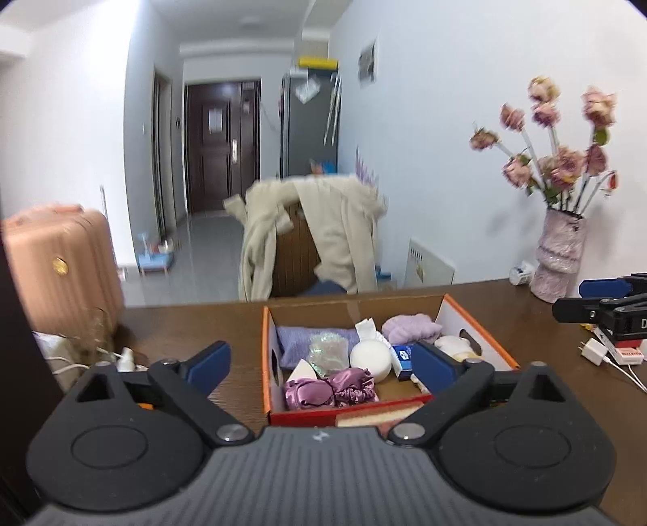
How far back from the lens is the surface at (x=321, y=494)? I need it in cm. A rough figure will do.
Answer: Around 4 centimeters.
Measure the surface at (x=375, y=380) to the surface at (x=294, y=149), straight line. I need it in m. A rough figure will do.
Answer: Looks like 2.78 meters.
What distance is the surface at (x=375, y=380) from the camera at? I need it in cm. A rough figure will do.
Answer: It's roughly 40 centimeters from the lens.
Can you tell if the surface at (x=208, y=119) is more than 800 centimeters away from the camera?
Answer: No.
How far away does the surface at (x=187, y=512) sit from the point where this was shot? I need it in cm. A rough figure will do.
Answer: Estimated at 3 centimeters.
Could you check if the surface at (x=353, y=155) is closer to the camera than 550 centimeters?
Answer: Yes.
